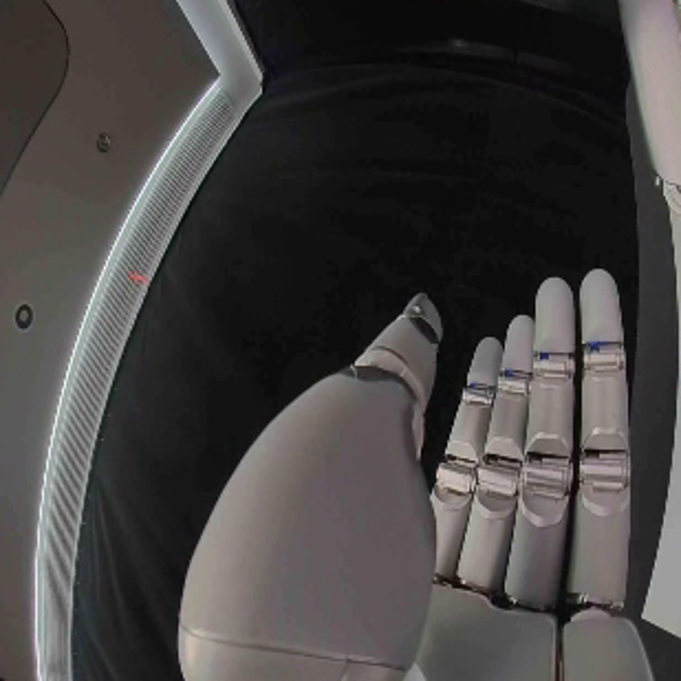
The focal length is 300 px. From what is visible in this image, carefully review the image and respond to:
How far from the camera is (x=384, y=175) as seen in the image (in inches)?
32.71

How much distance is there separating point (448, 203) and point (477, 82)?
517 millimetres

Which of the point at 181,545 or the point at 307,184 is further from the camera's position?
the point at 307,184

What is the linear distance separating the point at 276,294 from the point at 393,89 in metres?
0.791

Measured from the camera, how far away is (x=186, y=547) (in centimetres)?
65.0

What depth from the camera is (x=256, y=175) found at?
1114 millimetres

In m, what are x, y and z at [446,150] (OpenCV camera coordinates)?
(0.284, -0.453, 0.784)

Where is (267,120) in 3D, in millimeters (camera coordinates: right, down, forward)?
(-367, -840, 1309)

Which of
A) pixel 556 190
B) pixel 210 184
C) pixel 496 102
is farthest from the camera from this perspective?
pixel 210 184

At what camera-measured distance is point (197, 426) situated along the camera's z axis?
0.763m

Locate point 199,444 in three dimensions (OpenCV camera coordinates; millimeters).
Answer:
(-382, 204, 740)

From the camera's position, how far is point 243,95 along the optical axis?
1.454 meters

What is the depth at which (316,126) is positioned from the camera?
1.095m

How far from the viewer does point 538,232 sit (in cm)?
58.0

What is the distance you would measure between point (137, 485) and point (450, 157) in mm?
1215

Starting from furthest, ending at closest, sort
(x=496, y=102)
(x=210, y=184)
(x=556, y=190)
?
(x=210, y=184), (x=496, y=102), (x=556, y=190)

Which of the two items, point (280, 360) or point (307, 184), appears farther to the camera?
point (307, 184)

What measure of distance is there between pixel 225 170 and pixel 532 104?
1.198m

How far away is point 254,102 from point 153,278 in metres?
0.936

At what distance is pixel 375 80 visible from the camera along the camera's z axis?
107.6 cm

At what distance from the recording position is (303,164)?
1014 millimetres

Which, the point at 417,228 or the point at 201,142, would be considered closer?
the point at 417,228

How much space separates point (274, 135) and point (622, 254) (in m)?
1.278
